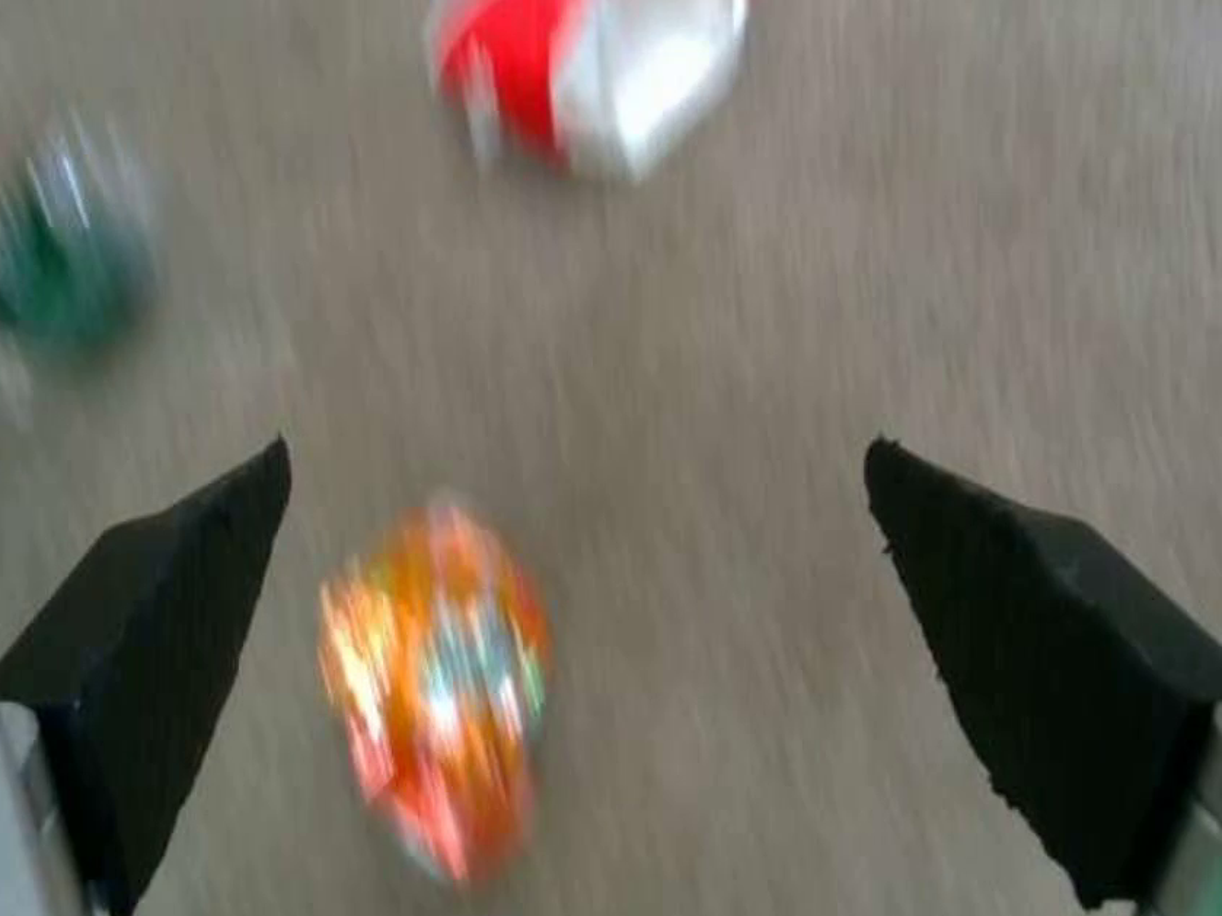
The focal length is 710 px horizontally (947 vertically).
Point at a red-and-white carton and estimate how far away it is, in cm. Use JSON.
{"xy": [587, 51], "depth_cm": 31.8}
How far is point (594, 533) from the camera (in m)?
0.302
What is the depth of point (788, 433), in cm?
29.5
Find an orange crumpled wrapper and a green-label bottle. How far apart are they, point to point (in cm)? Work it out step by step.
Orange crumpled wrapper: pixel (437, 682), depth ~ 24.6 cm
Green-label bottle: pixel (58, 261), depth ~ 34.4 cm
Offset across the image ~ 23.7 cm
Depth offset = 34.4 - 24.6 = 9.8 cm
Straight-line distance = sqrt(offset across the image**2 + depth offset**2) = sqrt(23.7**2 + 9.8**2) = 25.6 cm
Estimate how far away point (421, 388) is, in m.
0.338
